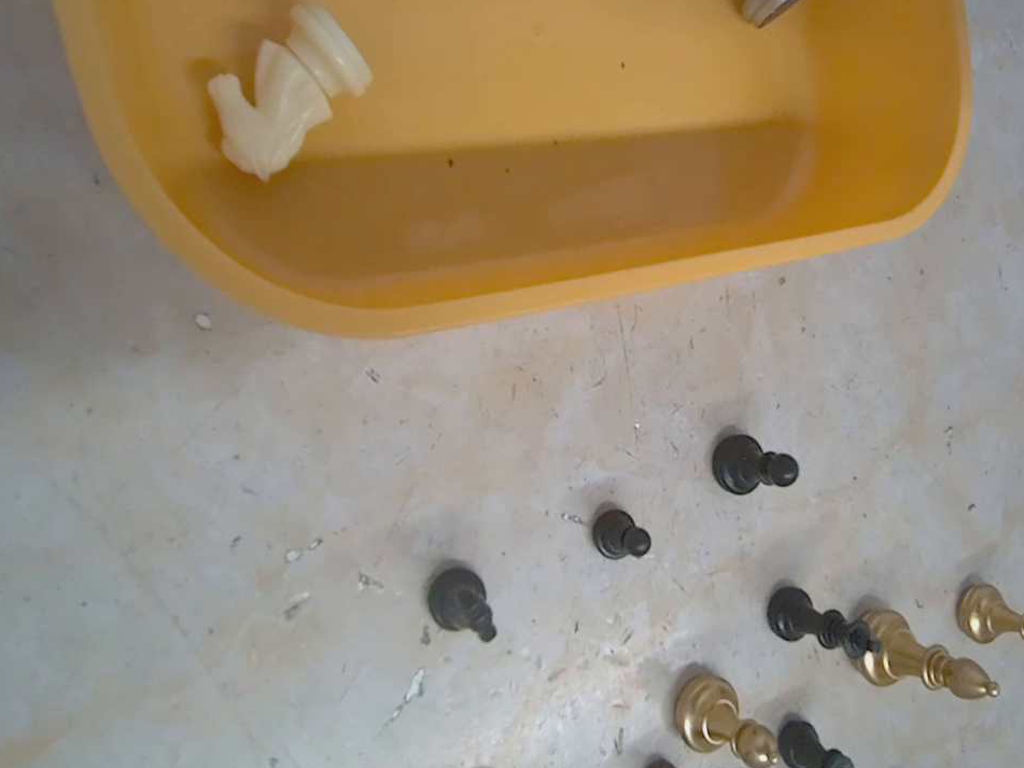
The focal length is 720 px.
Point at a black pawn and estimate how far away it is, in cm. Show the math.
Pixel: (741, 463)
Edge pixels: (712, 464), (797, 464)
Apparent size = 797 - 712 = 85 px
Actual size ≈ 3.1 cm
Distance = focal length * actual size / apparent size = 720 * 3.1 / 85 = 26.3 cm
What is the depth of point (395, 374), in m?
0.214
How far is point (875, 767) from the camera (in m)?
0.306
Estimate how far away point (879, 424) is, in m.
0.306
